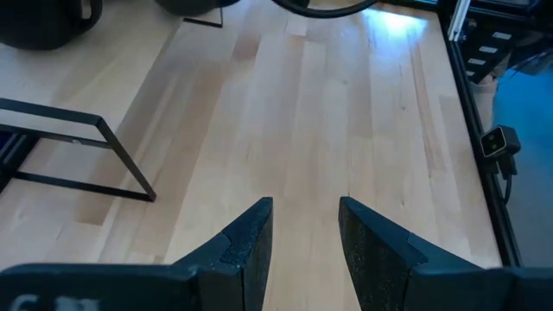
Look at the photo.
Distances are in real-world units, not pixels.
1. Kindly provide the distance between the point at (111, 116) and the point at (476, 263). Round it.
Just about 51 centimetres.
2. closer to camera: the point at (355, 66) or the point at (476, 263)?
Looks like the point at (476, 263).
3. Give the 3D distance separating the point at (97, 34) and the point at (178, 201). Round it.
~23 centimetres
